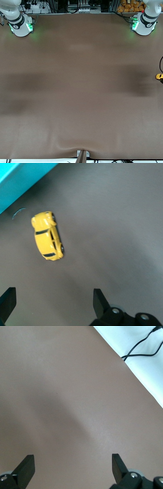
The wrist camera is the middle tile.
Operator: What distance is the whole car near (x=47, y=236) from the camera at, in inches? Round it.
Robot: Approx. 10 inches.
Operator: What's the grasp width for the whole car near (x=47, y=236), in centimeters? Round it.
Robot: Approx. 5 centimeters.
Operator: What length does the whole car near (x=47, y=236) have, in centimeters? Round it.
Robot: Approx. 10 centimeters.
